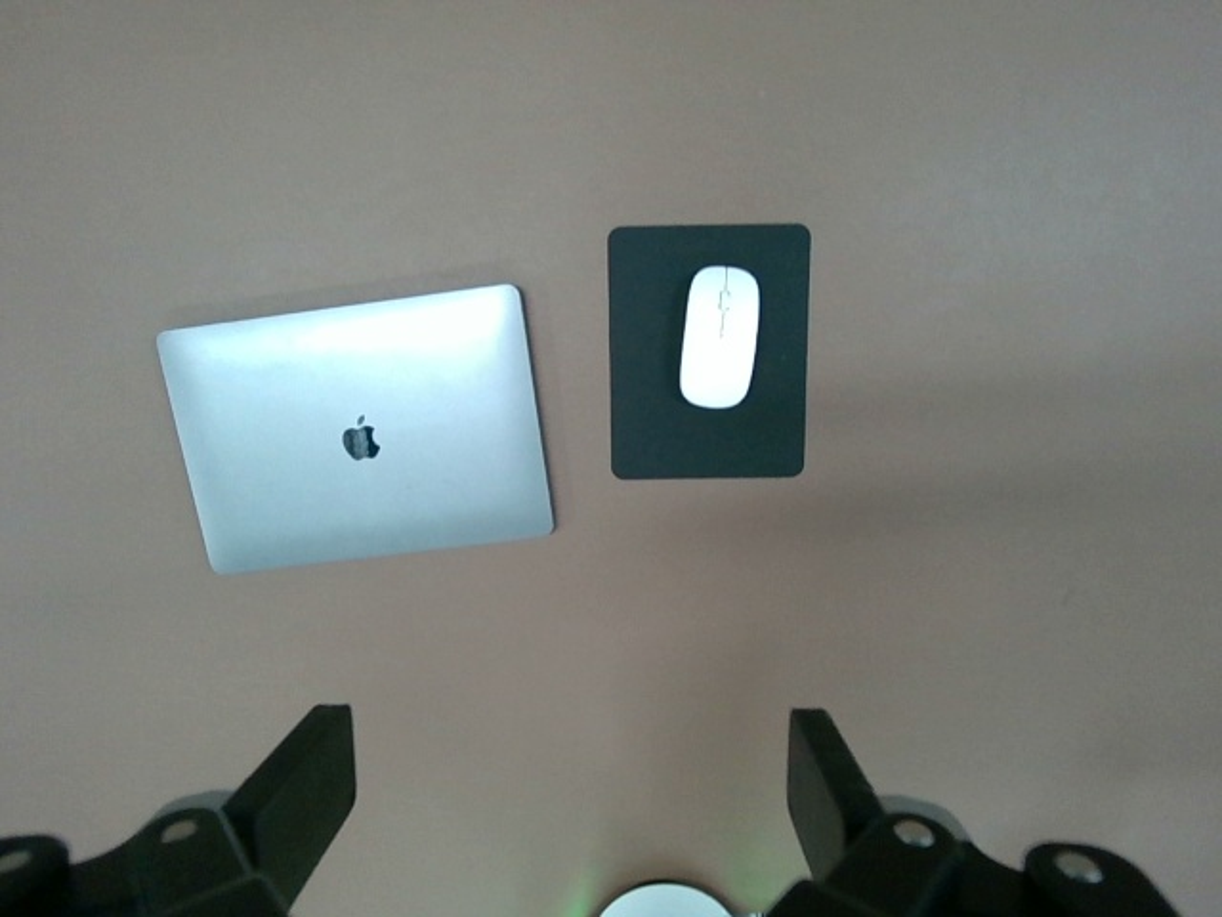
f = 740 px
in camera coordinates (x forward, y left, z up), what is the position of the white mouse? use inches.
(23.1, -3.3, 5.3)

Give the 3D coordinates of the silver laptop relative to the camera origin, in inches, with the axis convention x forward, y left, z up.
(24.4, 8.8, 1.2)

